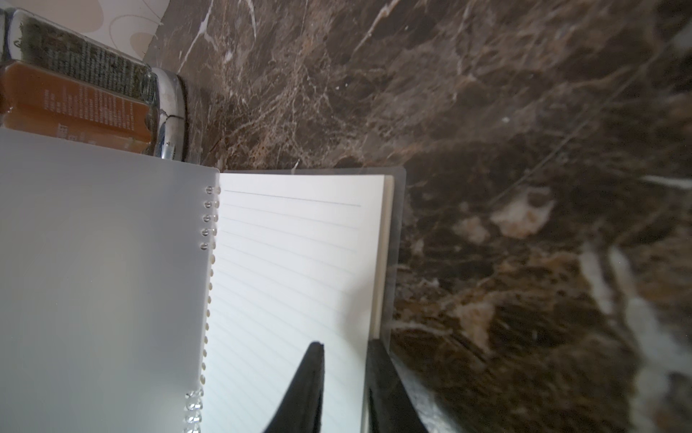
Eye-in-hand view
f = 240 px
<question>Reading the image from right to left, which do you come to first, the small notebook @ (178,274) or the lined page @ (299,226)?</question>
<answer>the lined page</answer>
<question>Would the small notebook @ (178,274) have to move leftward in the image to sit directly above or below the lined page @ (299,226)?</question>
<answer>no</answer>
